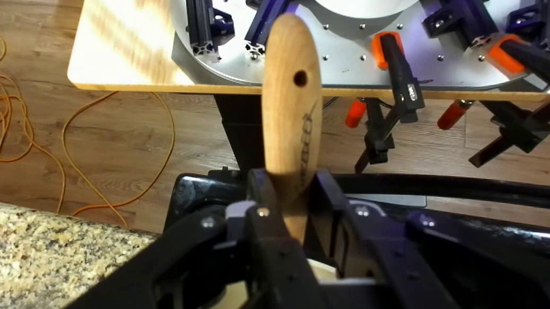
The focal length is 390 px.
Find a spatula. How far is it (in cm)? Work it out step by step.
Position in the image: (291, 120)
Opposite edges: (263, 128), (321, 128)
Size in the image = 321 - 263 = 58 px
True size ≈ 2.3 cm
Distance from the camera = focal length * true size / size in the image = 390 * 2.3 / 58 = 15.5 cm
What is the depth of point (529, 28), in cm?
39.9
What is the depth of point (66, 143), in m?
1.493
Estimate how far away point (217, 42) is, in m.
0.456
